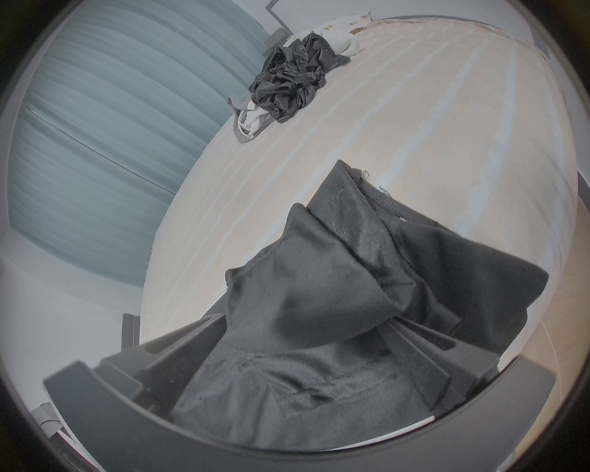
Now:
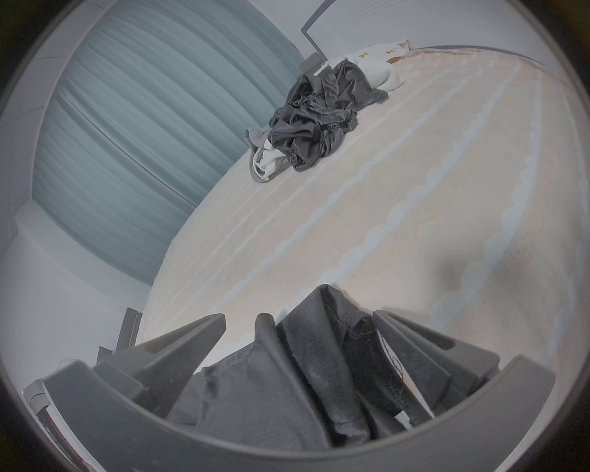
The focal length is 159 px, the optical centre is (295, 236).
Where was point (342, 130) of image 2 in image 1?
[313, 87]
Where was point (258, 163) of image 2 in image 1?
[243, 124]
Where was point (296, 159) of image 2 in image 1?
[279, 112]
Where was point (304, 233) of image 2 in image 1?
[295, 154]
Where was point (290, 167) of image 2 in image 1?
[273, 121]
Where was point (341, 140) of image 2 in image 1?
[314, 95]
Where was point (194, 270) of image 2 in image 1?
[192, 232]
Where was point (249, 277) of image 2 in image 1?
[254, 200]
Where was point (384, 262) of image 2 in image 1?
[356, 147]
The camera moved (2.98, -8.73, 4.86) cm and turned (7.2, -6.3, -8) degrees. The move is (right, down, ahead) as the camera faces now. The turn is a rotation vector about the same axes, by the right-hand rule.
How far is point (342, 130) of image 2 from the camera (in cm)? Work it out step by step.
Match in image 1: (313, 87)
Lens distortion: too large to triangulate
Depth by eye ≈ 24.3 cm
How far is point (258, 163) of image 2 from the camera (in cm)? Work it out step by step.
Match in image 1: (243, 124)
Lens distortion: too large to triangulate
Depth by eye ≈ 34.2 cm
